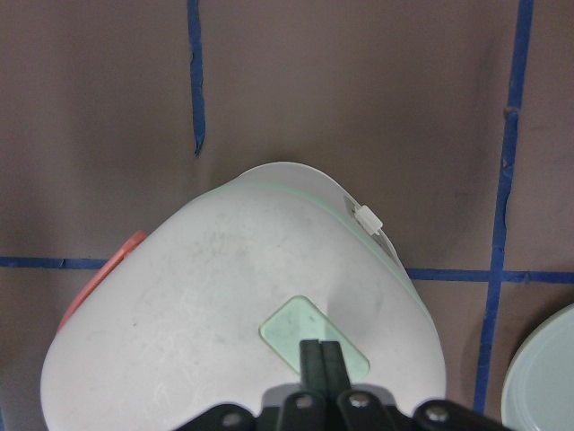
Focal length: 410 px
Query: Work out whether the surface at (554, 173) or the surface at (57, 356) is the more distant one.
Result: the surface at (554, 173)
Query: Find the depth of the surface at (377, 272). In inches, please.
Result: about 6.7 inches
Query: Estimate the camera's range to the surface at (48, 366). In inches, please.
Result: about 7.5 inches
